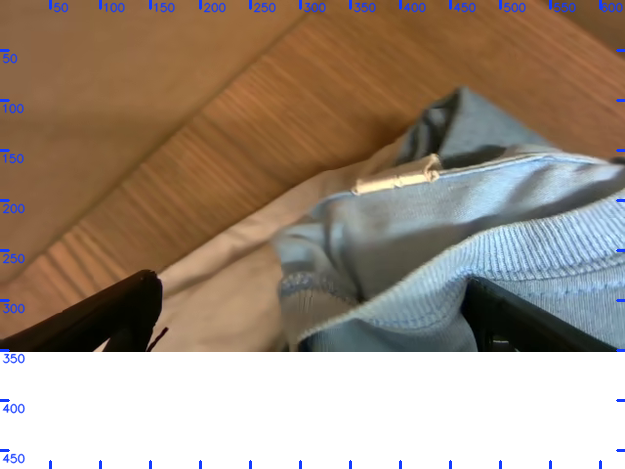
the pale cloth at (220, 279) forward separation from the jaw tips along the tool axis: 6.5 cm
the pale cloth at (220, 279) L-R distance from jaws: Left by 5.2 cm
